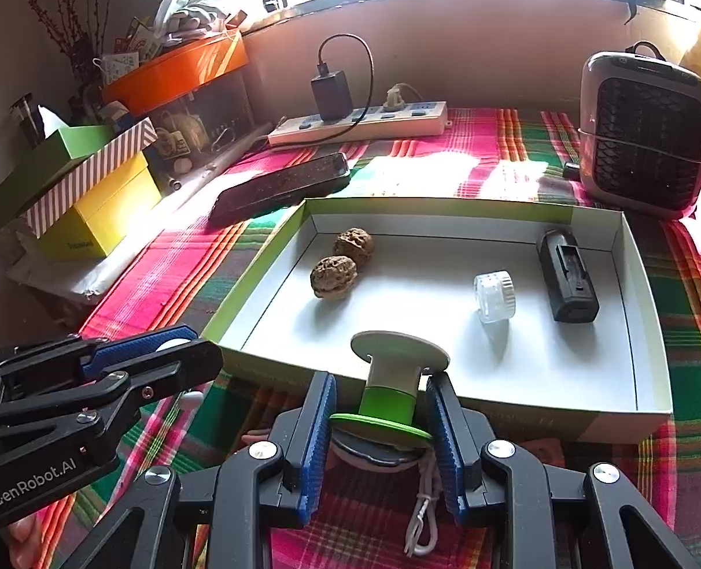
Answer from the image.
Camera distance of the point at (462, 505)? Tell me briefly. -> Looking through the camera, the point at (462, 505) is about 6.4cm away.
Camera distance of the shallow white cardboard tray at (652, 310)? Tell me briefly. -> Looking through the camera, the shallow white cardboard tray at (652, 310) is about 13.1cm away.
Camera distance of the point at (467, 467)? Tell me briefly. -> Looking through the camera, the point at (467, 467) is about 7.0cm away.
